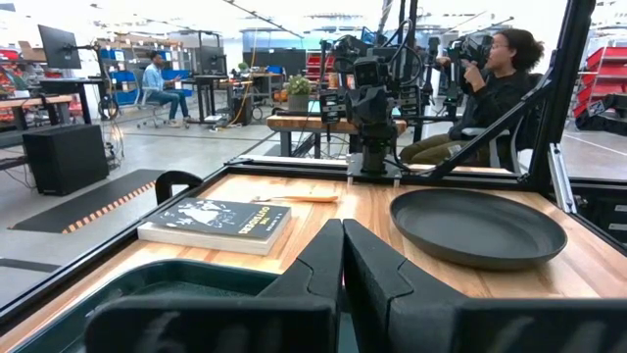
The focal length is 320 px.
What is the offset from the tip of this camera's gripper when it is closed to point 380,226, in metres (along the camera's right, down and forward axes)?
(0.103, 0.064, 0.447)

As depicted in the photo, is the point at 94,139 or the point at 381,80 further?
the point at 94,139

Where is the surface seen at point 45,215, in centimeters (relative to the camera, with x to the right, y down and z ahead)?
(-226.1, 30.1, 262.4)

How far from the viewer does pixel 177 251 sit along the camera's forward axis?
1.520ft

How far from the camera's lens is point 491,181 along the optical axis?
2.392 ft

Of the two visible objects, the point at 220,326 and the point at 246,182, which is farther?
the point at 246,182

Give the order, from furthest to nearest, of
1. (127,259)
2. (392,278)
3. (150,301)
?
(127,259) → (392,278) → (150,301)

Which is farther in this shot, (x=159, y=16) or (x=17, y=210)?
(x=159, y=16)

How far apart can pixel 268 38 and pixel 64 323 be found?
552.1cm

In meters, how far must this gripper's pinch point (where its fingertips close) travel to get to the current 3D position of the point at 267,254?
0.38

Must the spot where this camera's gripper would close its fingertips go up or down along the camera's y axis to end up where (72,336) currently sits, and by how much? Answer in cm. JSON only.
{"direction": "down", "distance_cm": 13.7}

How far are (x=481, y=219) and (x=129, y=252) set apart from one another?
22.94 inches

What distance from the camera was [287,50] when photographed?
5204 millimetres

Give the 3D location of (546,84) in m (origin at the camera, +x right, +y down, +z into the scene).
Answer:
(0.472, -0.193, 0.642)

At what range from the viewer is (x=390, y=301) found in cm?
6.0

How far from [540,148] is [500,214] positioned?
232 mm

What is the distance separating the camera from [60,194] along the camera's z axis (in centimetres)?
302.0

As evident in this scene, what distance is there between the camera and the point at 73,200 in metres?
2.92

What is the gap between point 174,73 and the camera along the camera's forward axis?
5.45 metres

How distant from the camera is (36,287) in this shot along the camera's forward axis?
13.89 inches

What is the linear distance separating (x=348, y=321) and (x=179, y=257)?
258 millimetres

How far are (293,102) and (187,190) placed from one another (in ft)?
4.80

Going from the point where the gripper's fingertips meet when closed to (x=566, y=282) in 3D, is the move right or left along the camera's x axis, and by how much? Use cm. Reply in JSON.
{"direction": "right", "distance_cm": 31.6}

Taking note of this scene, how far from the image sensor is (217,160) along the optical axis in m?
3.96

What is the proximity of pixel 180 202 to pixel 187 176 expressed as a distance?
110mm

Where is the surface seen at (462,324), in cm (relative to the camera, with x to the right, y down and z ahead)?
(1.7, 1.7, 3.7)

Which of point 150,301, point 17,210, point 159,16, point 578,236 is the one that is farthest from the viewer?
point 159,16
